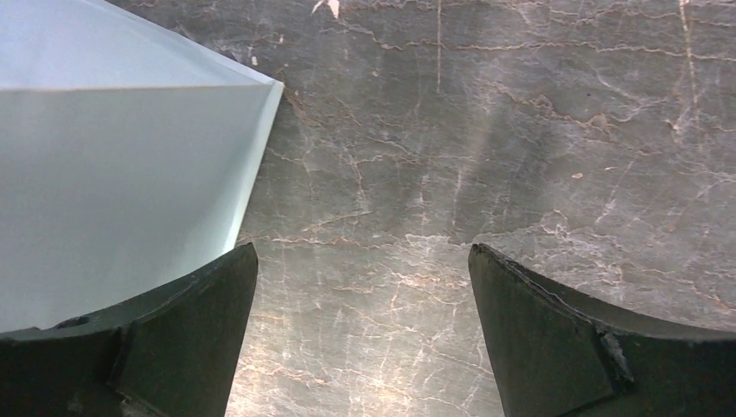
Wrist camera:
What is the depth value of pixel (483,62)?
Roughly 14.9 cm.
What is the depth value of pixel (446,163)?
Roughly 16.4 cm.
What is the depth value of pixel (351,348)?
Roughly 20.5 cm.
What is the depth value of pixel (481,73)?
Roughly 15.1 cm.
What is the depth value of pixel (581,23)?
Roughly 13.9 cm.
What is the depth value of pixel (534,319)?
Roughly 9.2 cm.
